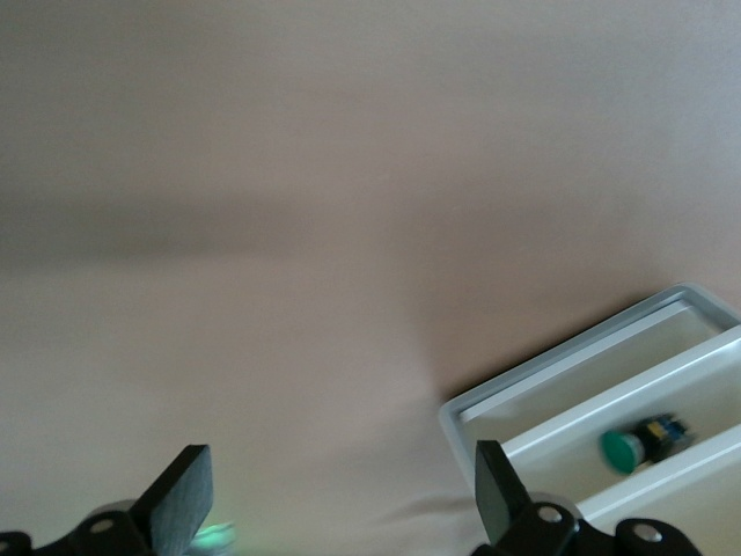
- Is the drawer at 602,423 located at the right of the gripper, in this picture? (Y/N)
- Y
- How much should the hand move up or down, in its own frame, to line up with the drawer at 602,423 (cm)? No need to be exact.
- Go 9 cm down.
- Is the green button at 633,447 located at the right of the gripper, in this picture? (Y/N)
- Y
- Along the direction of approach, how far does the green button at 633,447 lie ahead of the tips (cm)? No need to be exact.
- The green button at 633,447: 22 cm.
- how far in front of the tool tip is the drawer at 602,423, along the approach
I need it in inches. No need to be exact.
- 9 in from the fingertips.
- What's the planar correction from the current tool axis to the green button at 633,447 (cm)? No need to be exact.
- Move 24 cm right and 10 cm down.
